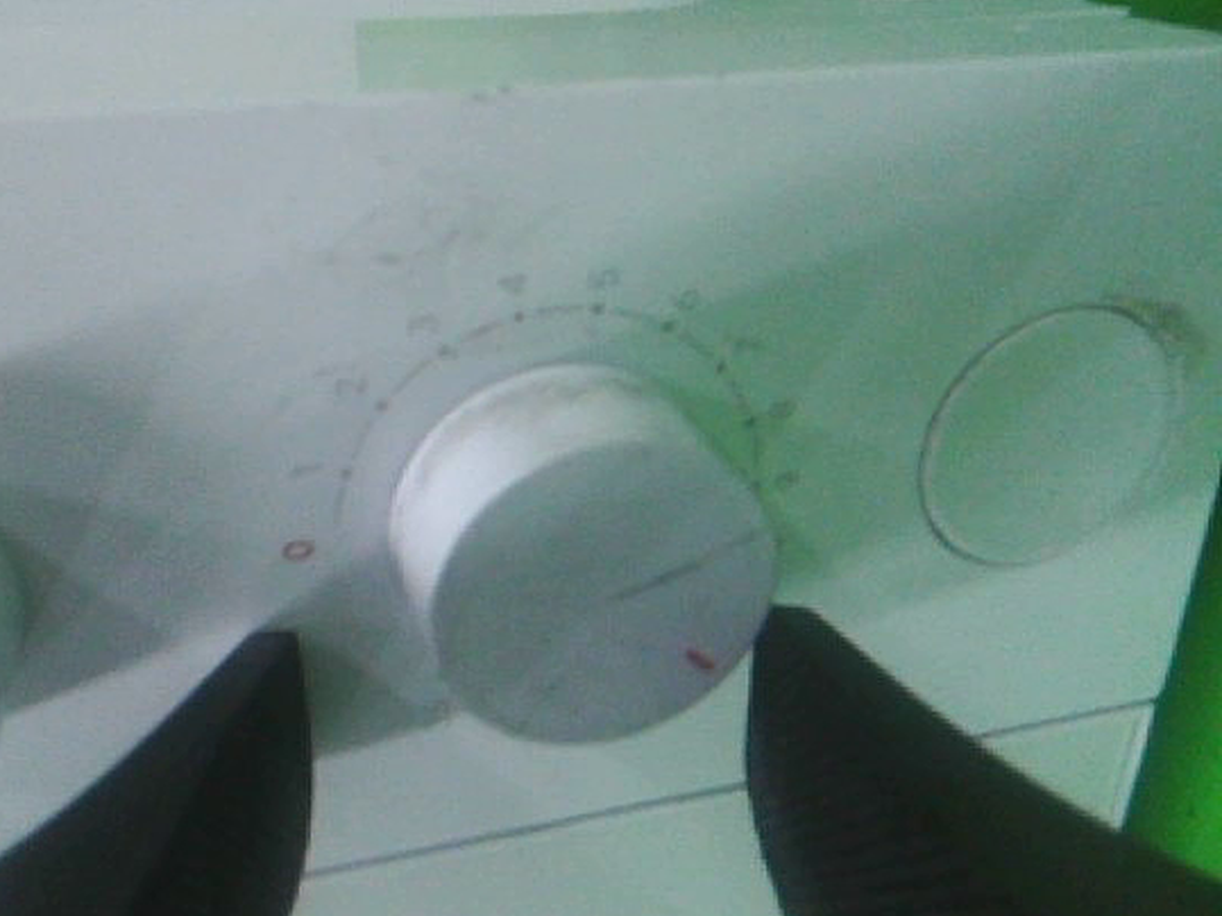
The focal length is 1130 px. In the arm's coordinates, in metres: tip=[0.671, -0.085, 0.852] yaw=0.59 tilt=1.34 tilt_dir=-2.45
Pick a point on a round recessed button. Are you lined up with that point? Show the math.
Round recessed button: at (1053, 436)
Spot straight below the gripper: (501, 705)
Gap right in the image ≈ -0.009 m (as if seen from straight overhead; perspective puts the point's pixel right of the landing spot)
Gap up in the image ≈ 0.019 m
Image right, in the arm's axes = (cos(yaw), sin(yaw)) = (cos(0.59), sin(0.59)) = (0.831, 0.556)
Image up, in the arm's axes = (-sin(yaw), cos(yaw)) = (-0.556, 0.831)
Move = gap right × image right + gap up × image up = -0.009 × (0.831, 0.556) + 0.019 × (-0.556, 0.831) = (-0.018, 0.011) m
Goal = tip + move = (0.671, -0.085) + (-0.018, 0.011) = (0.653, -0.074) m
Length of the move = √((-0.018)² + 0.011²) = 0.021 m
Lined up (within 0.02 m)? 0.021 ≥ 0.02, so no
